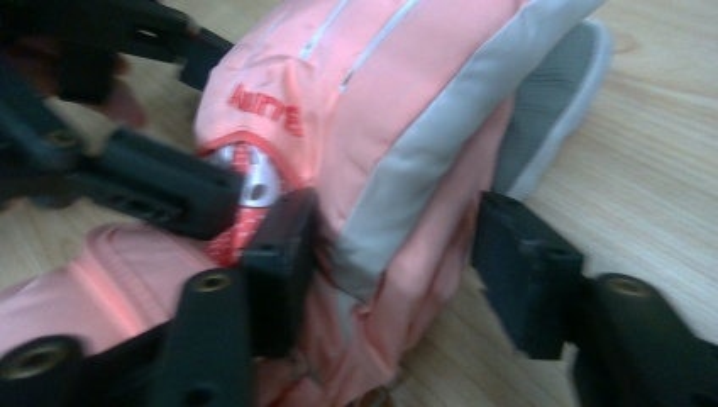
(1) The spot at pixel (x=454, y=321) is how far from the camera?
Solution: 13.1 centimeters
(2) Please tell me the depth of the spot at pixel (x=578, y=136) as seen from the camera.
Solution: 14.6 centimeters
(3) Please tell me whether the spot at pixel (x=166, y=39) or the spot at pixel (x=541, y=17) is farther from the camera.
Solution: The spot at pixel (x=166, y=39)
